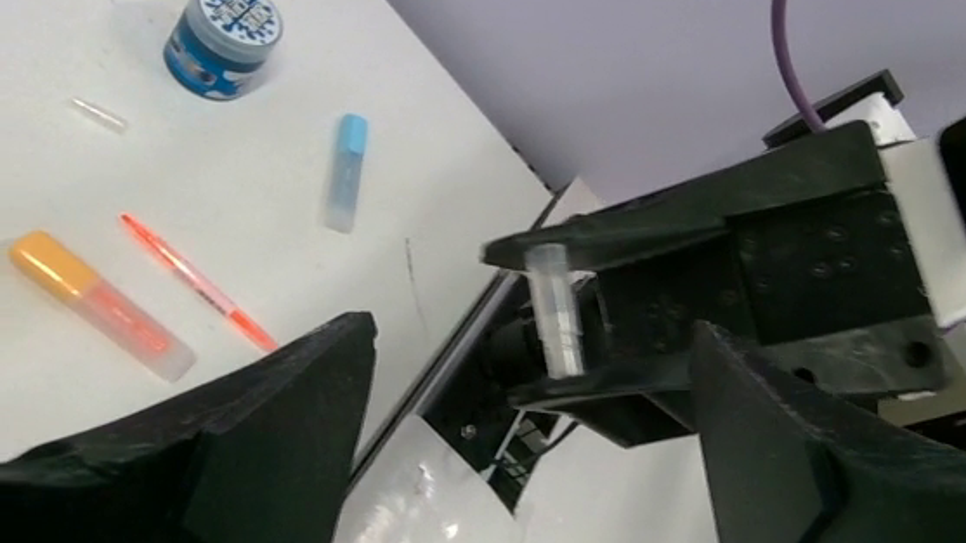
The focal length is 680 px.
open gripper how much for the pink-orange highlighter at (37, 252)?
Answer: 23 millimeters
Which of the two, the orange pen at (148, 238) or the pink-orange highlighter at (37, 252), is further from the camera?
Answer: The orange pen
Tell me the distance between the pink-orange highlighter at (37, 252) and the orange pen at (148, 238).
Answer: 69 millimeters
